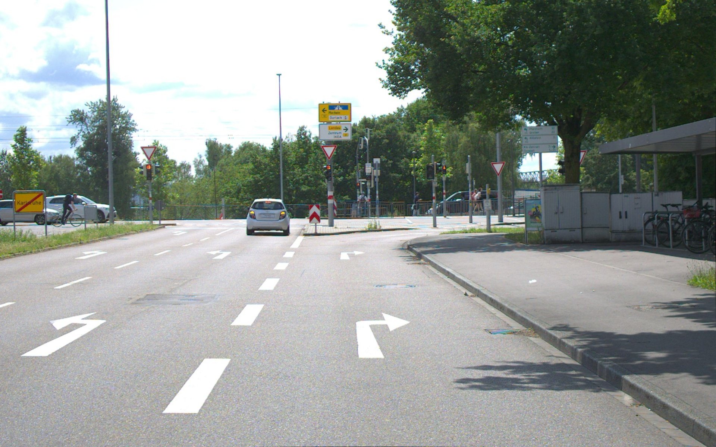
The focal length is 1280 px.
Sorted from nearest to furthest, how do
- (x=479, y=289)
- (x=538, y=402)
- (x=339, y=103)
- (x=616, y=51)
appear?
1. (x=538, y=402)
2. (x=479, y=289)
3. (x=616, y=51)
4. (x=339, y=103)

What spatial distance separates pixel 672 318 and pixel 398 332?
3156mm

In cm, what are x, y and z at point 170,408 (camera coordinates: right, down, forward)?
(-135, 137, 931)

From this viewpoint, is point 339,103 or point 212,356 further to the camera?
point 339,103

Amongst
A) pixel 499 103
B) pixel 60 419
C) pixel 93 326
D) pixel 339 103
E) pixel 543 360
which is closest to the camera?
pixel 60 419

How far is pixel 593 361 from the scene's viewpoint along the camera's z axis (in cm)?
1179

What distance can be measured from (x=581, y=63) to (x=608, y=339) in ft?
74.6

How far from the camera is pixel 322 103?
64.6 metres

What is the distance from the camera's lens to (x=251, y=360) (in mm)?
12028

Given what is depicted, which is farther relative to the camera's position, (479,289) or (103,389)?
(479,289)

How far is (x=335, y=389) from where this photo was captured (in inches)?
408

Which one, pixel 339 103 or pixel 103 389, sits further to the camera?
pixel 339 103

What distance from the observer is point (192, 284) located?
22.7 metres

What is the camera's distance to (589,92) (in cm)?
3476

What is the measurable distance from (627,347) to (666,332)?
1.29m

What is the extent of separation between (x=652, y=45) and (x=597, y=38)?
144cm

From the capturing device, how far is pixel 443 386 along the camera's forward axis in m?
10.4

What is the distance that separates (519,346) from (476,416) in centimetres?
435

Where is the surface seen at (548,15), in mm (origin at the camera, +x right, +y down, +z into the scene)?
(5520, -5796, 36546)

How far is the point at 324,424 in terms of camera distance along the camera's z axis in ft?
28.3

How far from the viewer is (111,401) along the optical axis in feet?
31.3

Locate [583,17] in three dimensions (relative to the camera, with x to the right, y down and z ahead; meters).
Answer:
(6.04, -5.30, 33.83)

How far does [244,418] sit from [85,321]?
7186 mm
